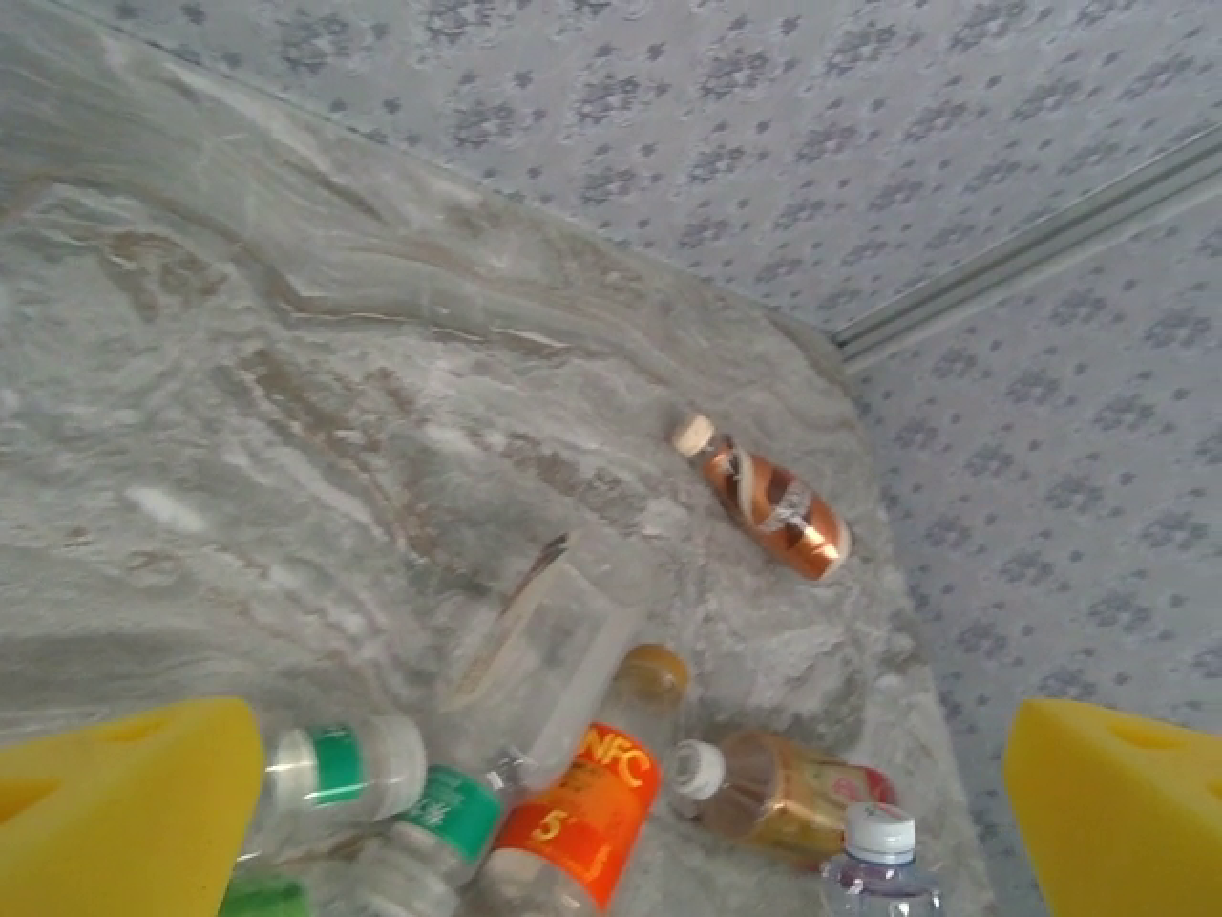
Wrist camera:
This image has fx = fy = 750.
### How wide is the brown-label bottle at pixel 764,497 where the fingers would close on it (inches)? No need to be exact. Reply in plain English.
2 inches wide.

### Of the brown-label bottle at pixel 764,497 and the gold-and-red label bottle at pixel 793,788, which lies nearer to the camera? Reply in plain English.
Pretty sure it's the gold-and-red label bottle.

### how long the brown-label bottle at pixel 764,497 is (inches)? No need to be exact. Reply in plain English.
7 inches, roughly.

